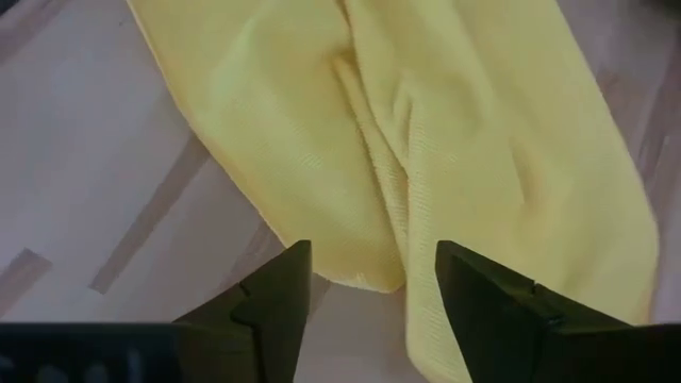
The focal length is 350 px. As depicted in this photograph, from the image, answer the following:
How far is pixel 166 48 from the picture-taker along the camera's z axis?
18.4 centimetres

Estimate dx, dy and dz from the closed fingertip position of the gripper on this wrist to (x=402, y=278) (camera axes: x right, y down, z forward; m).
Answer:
(0.021, 0.025, 0.067)

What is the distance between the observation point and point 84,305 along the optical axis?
0.517 ft

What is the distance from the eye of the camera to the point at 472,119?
7.24 inches

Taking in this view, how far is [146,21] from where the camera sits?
186 millimetres

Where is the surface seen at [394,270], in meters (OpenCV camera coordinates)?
(0.027, 0.039, 0.175)

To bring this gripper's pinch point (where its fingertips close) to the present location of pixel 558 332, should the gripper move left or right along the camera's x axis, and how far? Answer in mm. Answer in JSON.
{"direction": "right", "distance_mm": 24}

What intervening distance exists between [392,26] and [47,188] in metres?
0.197

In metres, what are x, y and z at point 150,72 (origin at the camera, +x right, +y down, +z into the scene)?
(-0.107, -0.067, 0.192)

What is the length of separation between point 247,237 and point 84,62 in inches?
5.29

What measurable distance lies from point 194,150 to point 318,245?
3.28 inches

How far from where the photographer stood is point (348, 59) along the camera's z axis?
193 millimetres

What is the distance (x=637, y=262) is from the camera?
0.183 meters

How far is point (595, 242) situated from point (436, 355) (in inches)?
4.23

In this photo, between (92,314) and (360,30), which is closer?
(92,314)

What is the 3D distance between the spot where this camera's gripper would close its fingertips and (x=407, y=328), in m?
0.071

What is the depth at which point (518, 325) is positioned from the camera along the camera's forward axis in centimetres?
6.4

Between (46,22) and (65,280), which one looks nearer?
(65,280)

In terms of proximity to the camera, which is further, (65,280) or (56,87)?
(56,87)

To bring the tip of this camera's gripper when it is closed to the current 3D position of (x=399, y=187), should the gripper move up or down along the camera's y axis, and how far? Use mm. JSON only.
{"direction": "up", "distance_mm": 21}

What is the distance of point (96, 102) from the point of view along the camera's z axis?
18.4 cm

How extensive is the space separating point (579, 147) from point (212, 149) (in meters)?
0.200

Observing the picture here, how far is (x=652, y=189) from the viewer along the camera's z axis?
0.213 metres

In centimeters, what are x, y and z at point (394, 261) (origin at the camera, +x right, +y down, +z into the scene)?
(2.7, 3.5, 17.6)
